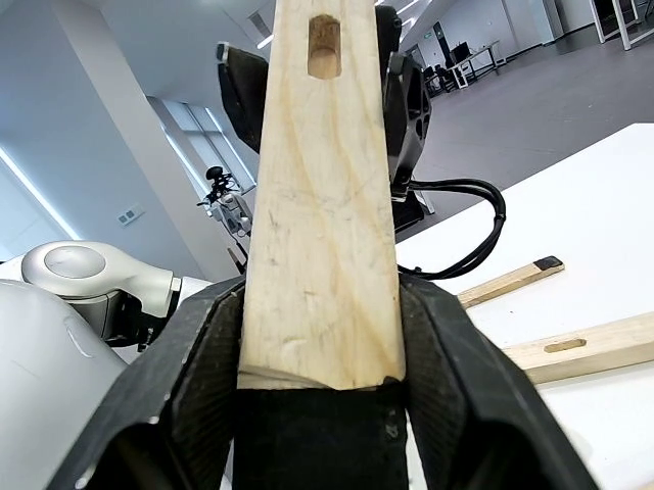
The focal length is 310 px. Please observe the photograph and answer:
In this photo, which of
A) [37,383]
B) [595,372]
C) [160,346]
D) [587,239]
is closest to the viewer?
[160,346]

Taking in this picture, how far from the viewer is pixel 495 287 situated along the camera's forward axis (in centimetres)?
40.1

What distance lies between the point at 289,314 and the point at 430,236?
62.6 centimetres

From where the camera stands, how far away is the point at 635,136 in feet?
1.79

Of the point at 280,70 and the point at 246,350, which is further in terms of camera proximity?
the point at 280,70

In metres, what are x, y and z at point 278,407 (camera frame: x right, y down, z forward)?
(-0.010, 0.033, 0.070)

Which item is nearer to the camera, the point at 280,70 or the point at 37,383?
the point at 280,70

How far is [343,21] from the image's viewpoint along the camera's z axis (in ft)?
0.34

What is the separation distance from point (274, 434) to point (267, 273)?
0.121 feet

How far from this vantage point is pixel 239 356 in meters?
0.07

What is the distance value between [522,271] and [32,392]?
1.602 feet

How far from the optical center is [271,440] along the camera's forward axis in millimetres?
69

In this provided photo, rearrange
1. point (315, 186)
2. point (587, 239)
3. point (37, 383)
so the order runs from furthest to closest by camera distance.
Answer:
1. point (587, 239)
2. point (37, 383)
3. point (315, 186)

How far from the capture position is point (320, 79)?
97 mm

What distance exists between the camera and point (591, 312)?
0.31 meters

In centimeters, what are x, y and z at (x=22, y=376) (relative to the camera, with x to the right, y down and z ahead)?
(-18.9, 7.0, 19.2)

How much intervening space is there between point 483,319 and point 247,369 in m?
0.38

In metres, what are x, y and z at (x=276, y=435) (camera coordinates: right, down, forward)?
(-0.011, 0.038, 0.070)

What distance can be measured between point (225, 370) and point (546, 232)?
0.53 metres

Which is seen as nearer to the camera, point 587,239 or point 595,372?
point 595,372

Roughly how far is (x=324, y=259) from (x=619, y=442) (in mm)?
282

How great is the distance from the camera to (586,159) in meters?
0.58

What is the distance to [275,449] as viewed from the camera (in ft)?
0.23
